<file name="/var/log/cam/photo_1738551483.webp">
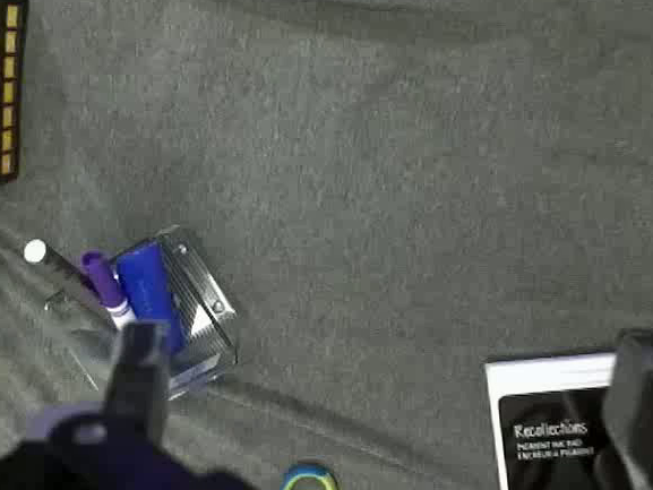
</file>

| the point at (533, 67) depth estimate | 53.2 cm. |
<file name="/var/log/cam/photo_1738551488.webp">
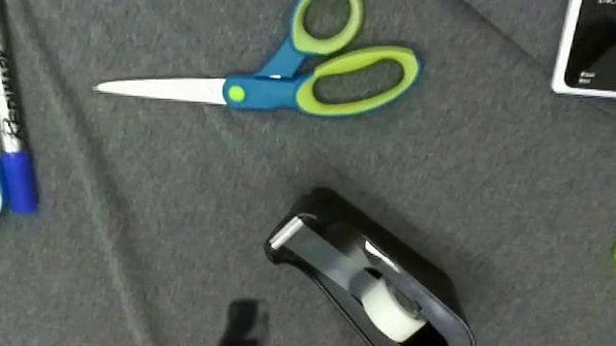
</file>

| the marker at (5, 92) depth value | 49.5 cm. |
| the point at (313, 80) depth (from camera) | 47.7 cm. |
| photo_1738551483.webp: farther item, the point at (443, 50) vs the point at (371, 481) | The point at (371, 481). |
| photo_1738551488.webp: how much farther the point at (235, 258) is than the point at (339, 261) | 7.3 cm. |
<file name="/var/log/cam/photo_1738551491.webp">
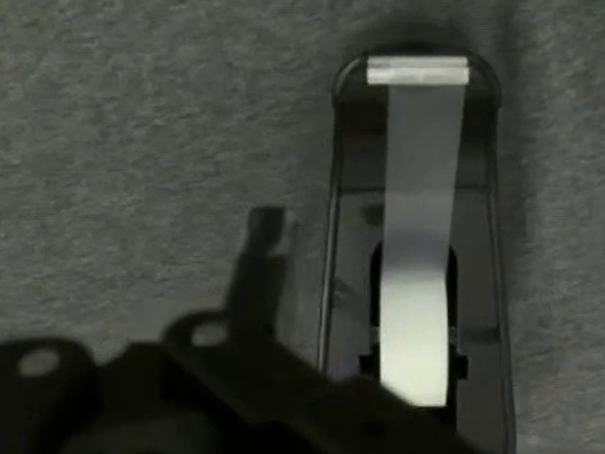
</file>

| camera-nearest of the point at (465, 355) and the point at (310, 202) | The point at (465, 355). |
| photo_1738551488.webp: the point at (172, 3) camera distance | 47.5 cm. |
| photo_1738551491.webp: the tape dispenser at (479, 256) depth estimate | 27.3 cm. |
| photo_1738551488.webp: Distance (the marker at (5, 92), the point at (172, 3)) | 12.2 cm. |
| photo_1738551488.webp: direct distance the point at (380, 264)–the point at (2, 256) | 27.6 cm. |
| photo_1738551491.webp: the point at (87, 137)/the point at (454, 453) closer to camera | The point at (454, 453). |
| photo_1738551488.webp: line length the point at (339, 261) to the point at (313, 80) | 11.4 cm. |
